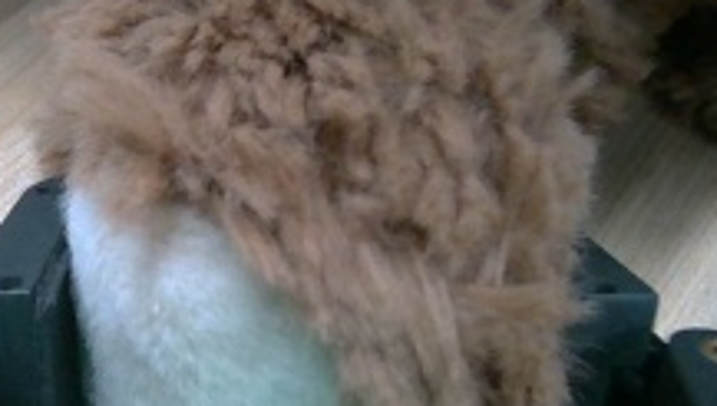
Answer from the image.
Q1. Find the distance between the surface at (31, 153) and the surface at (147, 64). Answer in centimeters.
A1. About 5.4 centimetres, straight-line.

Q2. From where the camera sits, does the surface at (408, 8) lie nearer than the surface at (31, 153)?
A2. yep

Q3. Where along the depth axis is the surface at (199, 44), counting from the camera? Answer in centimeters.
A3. 7.3 centimetres, roughly.

